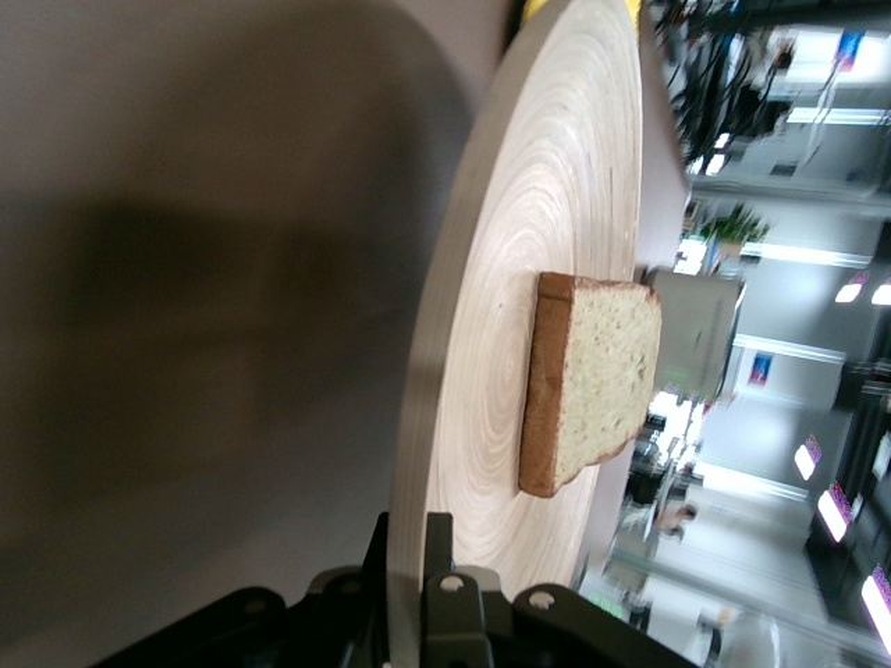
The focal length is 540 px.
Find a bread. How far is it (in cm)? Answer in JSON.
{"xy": [593, 376], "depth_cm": 29.6}
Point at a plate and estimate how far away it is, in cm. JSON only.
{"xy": [487, 348], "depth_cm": 22.0}
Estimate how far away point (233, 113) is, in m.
0.158
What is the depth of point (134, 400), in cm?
14.7
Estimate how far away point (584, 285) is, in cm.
26.7
